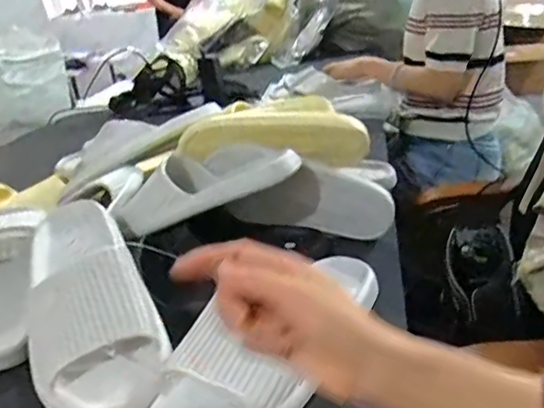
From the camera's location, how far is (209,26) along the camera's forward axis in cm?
245.5

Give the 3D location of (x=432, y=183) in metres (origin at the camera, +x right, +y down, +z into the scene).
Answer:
(0.426, -0.054, 1.458)

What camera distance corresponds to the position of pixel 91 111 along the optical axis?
186.1 cm

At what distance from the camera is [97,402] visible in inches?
20.07

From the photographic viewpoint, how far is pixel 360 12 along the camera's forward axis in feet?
7.378

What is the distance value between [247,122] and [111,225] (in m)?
0.205

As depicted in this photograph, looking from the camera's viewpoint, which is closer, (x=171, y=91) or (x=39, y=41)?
(x=171, y=91)

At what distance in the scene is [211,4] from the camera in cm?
239.9

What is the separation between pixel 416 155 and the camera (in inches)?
56.78

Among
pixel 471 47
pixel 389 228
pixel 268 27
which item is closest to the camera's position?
pixel 389 228

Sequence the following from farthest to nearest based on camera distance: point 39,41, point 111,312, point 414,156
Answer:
point 39,41, point 414,156, point 111,312

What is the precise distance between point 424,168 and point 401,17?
96.2cm

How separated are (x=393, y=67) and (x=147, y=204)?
93.8 cm

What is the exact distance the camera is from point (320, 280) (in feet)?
1.175

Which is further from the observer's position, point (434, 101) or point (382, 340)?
point (434, 101)

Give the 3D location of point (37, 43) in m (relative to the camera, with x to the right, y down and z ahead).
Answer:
(-1.060, -0.733, 2.697)

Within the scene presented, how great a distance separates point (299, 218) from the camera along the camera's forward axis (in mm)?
734

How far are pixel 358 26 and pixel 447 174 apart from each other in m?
1.140

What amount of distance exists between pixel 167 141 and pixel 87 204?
0.824 ft

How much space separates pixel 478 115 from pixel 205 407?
1.158 m

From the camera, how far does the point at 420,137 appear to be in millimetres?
1422

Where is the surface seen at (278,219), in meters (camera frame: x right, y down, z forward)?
(0.009, 0.020, 0.739)

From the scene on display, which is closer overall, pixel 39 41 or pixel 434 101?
pixel 434 101
